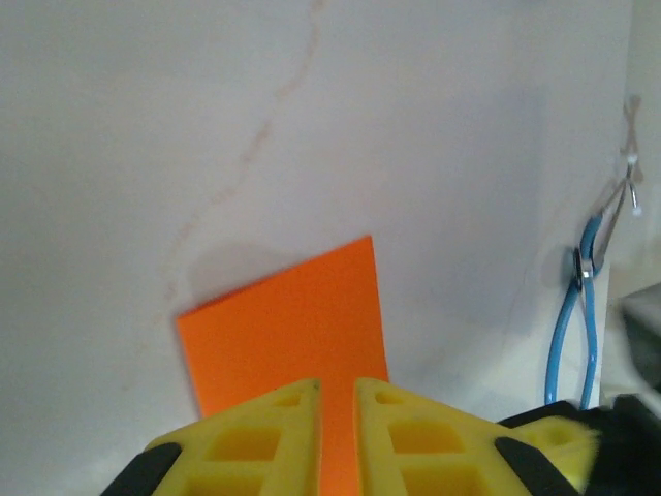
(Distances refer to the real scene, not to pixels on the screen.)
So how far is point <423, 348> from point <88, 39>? 21.0 centimeters
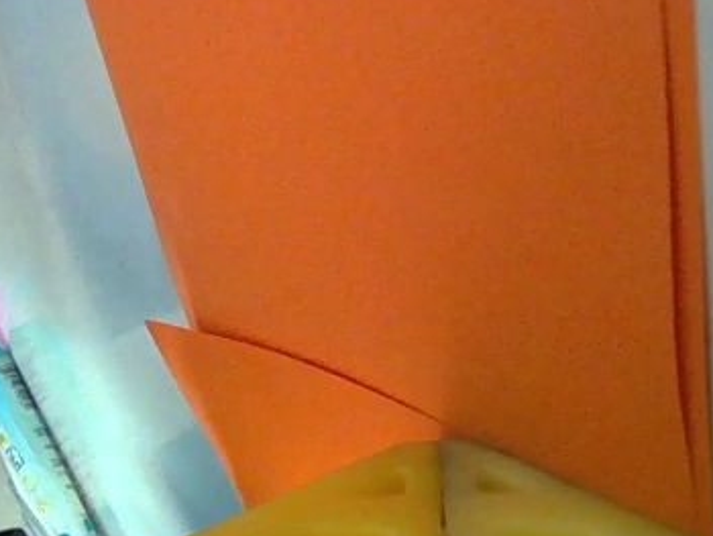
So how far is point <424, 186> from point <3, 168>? 19.8 centimeters
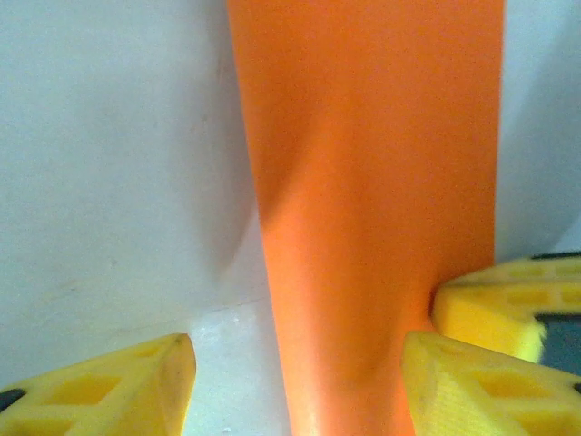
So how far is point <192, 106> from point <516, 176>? 11.2 centimeters
